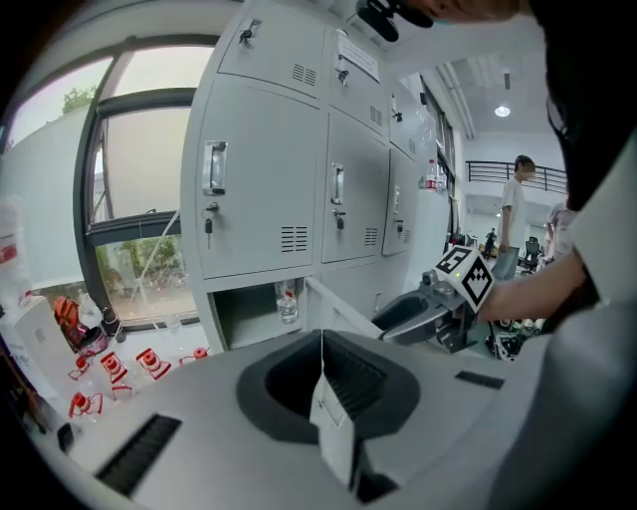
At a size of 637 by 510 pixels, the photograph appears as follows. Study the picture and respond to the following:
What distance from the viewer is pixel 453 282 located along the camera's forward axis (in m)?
0.17

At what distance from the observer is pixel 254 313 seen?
0.53 metres

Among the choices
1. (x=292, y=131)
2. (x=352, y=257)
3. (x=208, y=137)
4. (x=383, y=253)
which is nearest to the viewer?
(x=208, y=137)

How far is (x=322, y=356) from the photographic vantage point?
0.326ft

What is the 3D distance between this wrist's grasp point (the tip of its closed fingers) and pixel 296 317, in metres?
0.44

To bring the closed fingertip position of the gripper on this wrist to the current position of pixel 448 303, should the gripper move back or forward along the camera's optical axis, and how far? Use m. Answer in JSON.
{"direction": "forward", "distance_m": 0.059}

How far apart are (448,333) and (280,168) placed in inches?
17.35

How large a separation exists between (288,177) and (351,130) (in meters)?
0.27

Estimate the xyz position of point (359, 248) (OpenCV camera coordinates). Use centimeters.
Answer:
(13.6, -2.2, 49.2)

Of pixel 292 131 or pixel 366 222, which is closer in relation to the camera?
pixel 292 131

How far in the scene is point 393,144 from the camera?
48.7 centimetres

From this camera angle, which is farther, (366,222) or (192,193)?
(366,222)

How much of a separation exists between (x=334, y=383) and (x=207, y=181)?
0.34 m

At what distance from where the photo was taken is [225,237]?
27.0cm

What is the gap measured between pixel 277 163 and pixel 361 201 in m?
0.28

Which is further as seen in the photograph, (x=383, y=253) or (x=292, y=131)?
(x=383, y=253)

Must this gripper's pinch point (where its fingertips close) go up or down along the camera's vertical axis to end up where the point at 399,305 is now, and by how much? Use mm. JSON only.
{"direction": "down", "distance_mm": 35}

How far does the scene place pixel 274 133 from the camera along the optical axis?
26.7cm

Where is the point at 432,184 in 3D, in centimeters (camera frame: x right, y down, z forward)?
(68.8, -42.7, 73.8)

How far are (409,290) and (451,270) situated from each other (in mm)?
685

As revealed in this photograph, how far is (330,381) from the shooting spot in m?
0.09

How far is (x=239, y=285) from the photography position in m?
0.31

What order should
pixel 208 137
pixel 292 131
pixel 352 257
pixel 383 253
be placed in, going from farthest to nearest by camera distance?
pixel 383 253 → pixel 352 257 → pixel 292 131 → pixel 208 137

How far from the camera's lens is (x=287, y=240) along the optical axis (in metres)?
0.35

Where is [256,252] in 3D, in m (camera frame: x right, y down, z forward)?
(-0.136, -0.006, 0.312)

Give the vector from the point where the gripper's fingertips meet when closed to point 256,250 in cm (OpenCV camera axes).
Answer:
(-14.4, -6.3, 20.2)

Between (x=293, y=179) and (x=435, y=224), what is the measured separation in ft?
2.96
